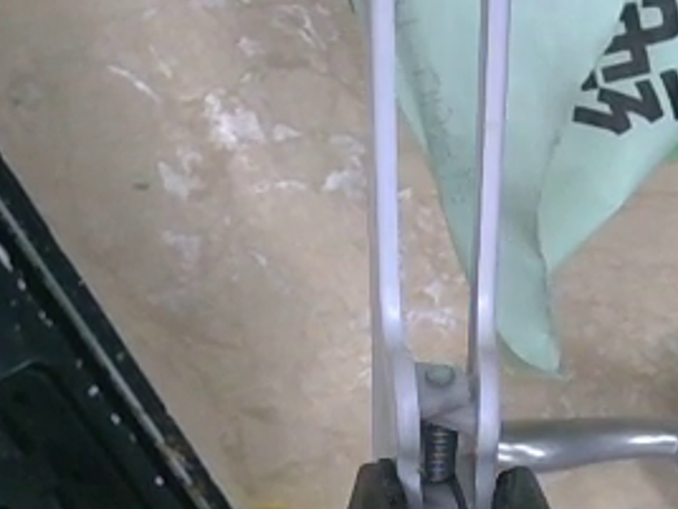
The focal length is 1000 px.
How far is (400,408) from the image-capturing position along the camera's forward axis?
0.14m

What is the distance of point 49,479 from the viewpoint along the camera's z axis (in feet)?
1.43

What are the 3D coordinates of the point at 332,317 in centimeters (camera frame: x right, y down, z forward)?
(-0.2, 2.6, 40.0)

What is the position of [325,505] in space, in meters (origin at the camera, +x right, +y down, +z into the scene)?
(-0.006, 0.109, 0.427)

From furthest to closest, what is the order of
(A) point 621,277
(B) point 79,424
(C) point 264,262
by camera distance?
(B) point 79,424 → (C) point 264,262 → (A) point 621,277

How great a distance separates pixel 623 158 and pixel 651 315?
0.17 metres

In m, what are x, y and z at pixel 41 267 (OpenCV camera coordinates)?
(-0.117, 0.006, 0.415)

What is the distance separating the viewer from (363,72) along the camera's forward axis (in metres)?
0.37

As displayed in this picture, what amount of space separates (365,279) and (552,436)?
0.10 meters

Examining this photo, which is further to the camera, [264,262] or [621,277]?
[264,262]

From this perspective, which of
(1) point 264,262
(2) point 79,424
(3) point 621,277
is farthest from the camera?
(2) point 79,424

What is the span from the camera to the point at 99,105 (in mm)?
392

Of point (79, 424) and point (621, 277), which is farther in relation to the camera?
point (79, 424)

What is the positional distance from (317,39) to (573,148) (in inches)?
6.70

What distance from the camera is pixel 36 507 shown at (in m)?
0.44

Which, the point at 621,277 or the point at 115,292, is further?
the point at 115,292

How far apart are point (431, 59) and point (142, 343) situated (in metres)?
0.27

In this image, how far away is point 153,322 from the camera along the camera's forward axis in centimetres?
41.5

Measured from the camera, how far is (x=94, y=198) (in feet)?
1.32

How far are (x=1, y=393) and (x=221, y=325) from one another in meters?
0.10

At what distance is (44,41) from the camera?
1.274 feet

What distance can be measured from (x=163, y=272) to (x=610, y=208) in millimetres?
228

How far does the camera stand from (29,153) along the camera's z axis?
0.40 meters
